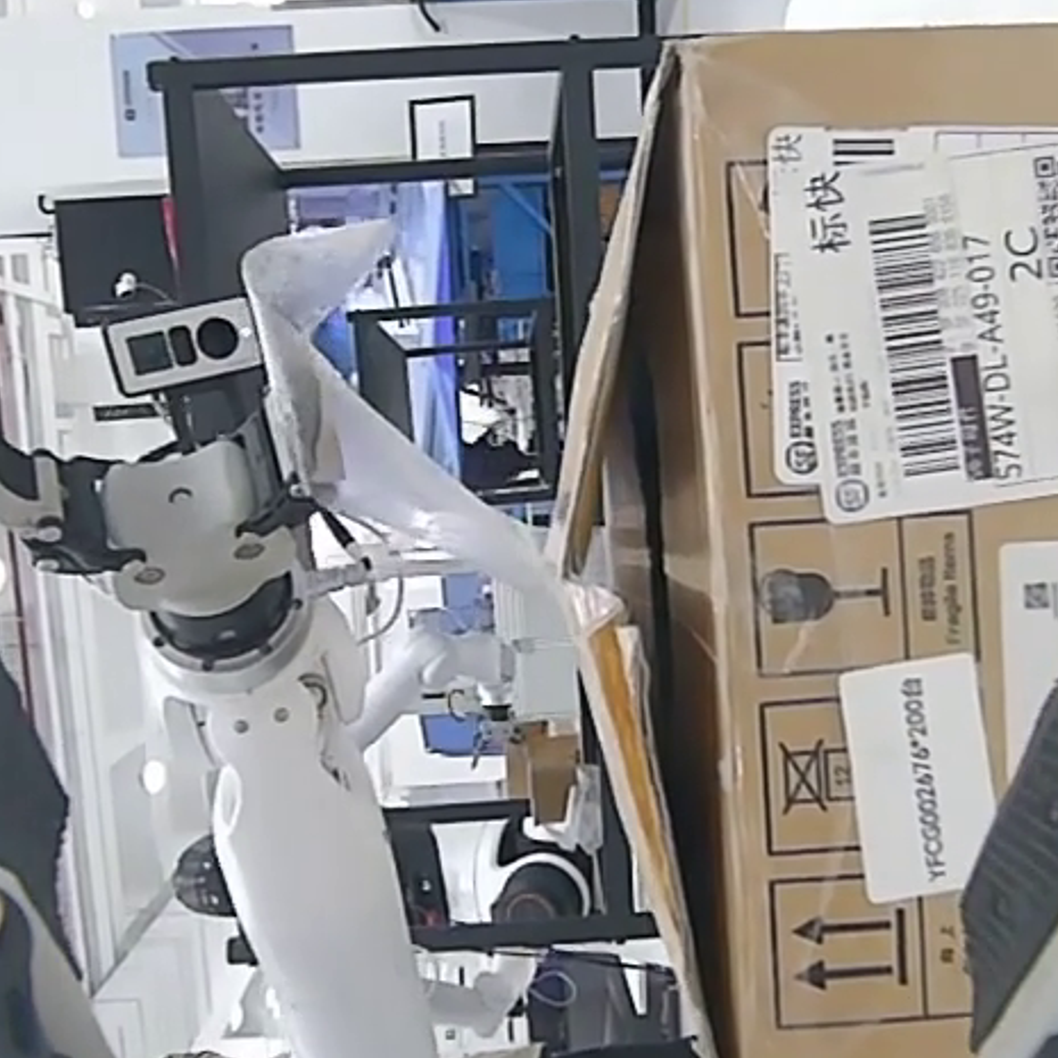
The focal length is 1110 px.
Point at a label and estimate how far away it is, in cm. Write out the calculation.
Position in the image: (906, 720)
Edges: (905, 660), (938, 892)
Size in pixels = √((938 − 905)² + (892 − 660)²) = 234 px
Real size ≈ 5.0 cm
Depth = focal length × real size / size in pixels = 1110 × 5.0 / 234 = 23.7 cm
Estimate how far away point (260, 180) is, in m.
1.116
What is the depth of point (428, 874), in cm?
167.6
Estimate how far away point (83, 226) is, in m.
3.904
